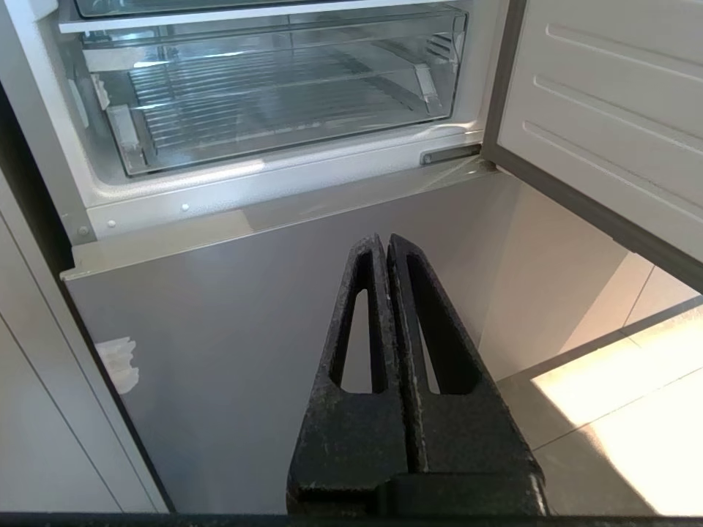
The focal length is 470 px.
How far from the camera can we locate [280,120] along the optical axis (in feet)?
1.887

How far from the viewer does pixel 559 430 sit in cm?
120.5

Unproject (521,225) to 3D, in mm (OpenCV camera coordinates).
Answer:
(282, -65, 796)

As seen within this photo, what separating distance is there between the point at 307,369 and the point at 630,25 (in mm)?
576

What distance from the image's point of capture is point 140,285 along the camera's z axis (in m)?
0.519

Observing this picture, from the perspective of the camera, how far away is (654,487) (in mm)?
1098

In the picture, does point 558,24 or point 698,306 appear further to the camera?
point 698,306

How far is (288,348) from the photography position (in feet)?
2.233

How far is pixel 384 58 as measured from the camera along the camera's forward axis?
0.593 meters

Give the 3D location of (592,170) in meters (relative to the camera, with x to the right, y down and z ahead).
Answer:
(0.254, -0.098, 0.505)

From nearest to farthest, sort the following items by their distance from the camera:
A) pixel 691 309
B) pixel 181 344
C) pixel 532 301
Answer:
pixel 181 344
pixel 532 301
pixel 691 309

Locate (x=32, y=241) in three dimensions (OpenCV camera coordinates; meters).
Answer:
(-0.363, -0.025, 0.530)

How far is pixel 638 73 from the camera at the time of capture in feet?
1.427

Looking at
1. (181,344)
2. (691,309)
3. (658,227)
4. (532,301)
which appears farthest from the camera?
(691,309)

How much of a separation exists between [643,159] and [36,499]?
3.174ft

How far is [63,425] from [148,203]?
397 millimetres

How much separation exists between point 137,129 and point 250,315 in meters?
0.258

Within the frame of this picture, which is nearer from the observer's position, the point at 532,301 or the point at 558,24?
the point at 558,24

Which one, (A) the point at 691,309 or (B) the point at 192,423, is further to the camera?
(A) the point at 691,309

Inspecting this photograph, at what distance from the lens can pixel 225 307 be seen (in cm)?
58.8

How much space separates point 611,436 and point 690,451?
18.6cm

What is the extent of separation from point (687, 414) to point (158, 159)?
55.12 inches

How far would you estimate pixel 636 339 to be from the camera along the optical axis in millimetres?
1423
